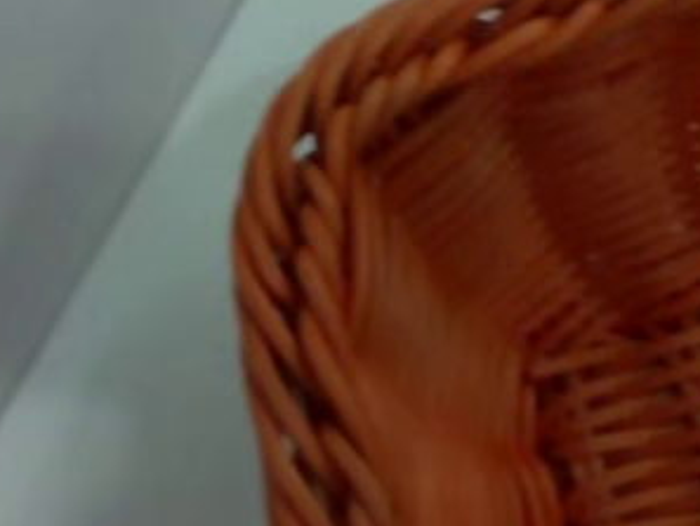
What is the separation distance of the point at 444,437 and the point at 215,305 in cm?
7.2

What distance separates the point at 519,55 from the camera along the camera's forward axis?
19.6 cm

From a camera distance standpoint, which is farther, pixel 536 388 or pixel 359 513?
pixel 536 388

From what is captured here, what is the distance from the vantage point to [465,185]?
22.4 cm

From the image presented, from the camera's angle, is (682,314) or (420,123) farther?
(682,314)

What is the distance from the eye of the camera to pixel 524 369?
0.261m

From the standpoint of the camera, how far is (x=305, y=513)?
182 mm

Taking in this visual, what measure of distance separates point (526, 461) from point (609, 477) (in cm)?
1.5

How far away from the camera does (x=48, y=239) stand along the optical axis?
26.6cm

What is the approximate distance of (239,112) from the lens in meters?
0.294

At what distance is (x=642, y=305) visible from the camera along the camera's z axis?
0.852ft

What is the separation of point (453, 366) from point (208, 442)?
63mm

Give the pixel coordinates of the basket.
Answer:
(397, 442)

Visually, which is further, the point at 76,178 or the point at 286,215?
the point at 76,178

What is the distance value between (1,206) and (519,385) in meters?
0.096

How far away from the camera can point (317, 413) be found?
18.6 cm

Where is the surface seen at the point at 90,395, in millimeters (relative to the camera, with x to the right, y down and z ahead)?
(-52, 27, 285)

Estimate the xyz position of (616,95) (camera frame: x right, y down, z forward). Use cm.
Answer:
(3.9, -2.5, 22.1)
